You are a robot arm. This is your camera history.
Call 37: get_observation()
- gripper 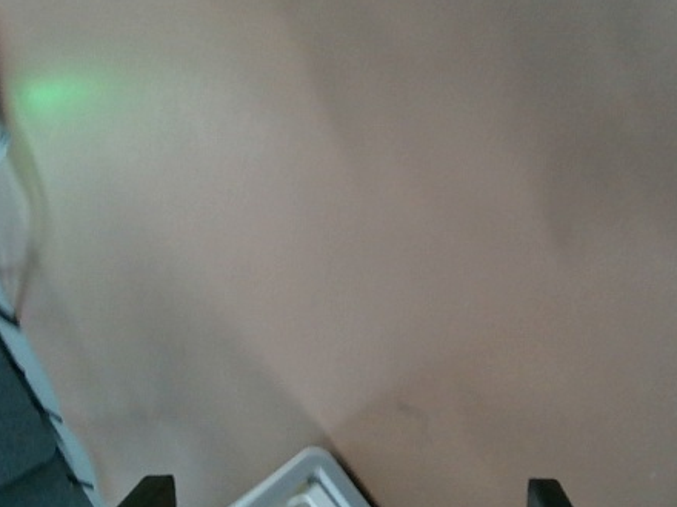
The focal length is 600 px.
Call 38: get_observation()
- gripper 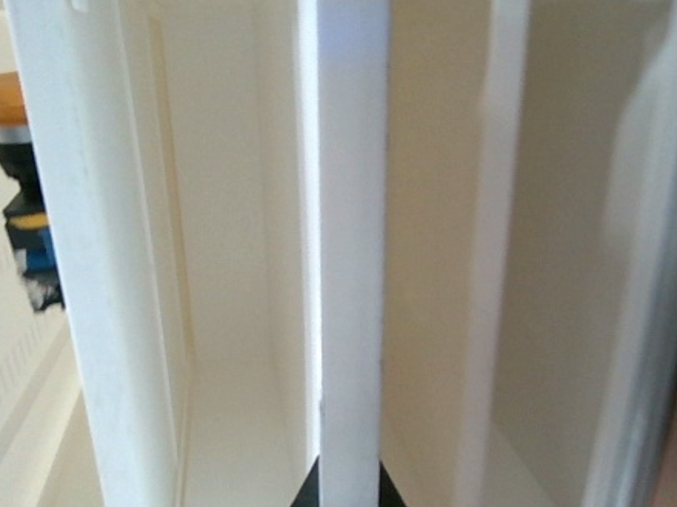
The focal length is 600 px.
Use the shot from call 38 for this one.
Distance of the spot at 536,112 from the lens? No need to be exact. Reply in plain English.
The spot at 536,112 has a depth from the camera of 0.28 meters.

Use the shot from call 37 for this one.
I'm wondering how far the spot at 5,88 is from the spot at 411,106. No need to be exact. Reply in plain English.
The distance separating the spot at 411,106 and the spot at 5,88 is roughly 0.37 meters.

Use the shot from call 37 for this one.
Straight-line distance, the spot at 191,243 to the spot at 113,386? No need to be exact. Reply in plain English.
The estimated distance from the spot at 113,386 to the spot at 191,243 is 0.23 meters.

